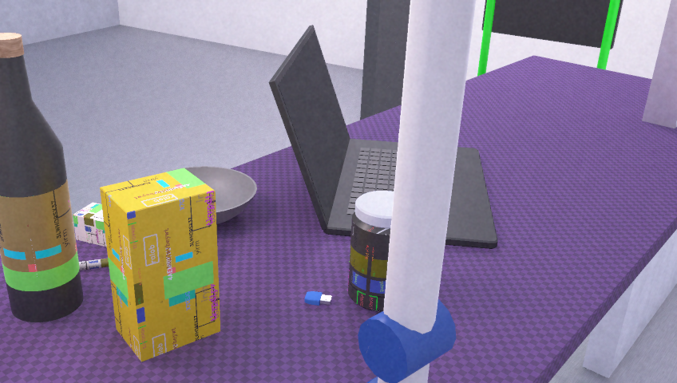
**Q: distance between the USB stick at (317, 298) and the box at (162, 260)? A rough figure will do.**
204 mm.

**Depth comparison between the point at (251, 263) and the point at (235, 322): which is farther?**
The point at (251, 263).

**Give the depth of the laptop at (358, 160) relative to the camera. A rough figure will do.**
1161 mm.

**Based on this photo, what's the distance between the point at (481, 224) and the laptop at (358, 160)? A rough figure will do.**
273 mm.

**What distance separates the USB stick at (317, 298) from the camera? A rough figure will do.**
793 mm.

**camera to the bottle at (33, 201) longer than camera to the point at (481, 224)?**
No.

